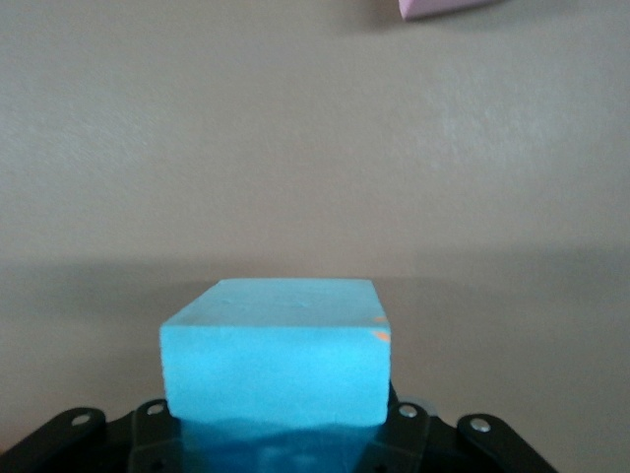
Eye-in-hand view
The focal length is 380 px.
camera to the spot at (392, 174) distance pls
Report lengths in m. 0.204 m
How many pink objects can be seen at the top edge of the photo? Just one
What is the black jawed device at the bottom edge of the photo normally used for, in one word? Gripping
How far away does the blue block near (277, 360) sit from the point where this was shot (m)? 0.094 m
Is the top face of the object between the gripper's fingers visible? Yes, it is visible.
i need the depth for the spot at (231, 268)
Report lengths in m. 0.208 m
